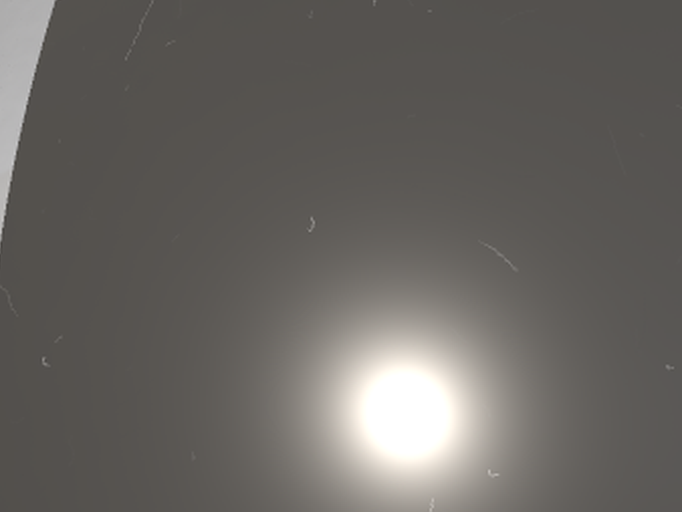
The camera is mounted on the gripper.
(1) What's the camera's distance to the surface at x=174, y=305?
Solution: Around 10.0 inches.
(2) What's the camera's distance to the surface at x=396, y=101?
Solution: Around 10.7 inches.
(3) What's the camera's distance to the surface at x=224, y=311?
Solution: Around 9.7 inches.
